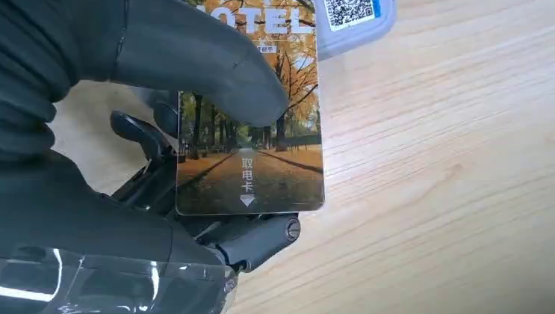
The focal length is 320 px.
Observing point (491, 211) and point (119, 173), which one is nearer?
point (119, 173)

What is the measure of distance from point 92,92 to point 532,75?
0.893ft

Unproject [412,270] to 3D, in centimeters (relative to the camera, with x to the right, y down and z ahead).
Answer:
(10.8, 9.1, 25.7)

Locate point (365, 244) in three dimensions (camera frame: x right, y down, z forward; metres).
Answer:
(0.064, 0.063, 0.235)

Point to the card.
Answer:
(249, 159)

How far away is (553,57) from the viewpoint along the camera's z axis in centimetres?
21.5

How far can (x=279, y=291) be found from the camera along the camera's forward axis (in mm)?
232

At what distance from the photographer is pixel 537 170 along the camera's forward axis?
0.820ft

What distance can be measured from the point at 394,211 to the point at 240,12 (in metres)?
0.172

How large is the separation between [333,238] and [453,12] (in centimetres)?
15.9

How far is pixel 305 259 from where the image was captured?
22.7 centimetres

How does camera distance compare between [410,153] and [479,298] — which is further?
[479,298]

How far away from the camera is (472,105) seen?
21.3cm

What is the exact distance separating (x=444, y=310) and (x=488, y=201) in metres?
0.109

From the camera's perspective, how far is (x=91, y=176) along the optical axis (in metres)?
0.179

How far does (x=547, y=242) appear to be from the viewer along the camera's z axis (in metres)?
0.285

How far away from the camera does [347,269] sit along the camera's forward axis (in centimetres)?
24.0
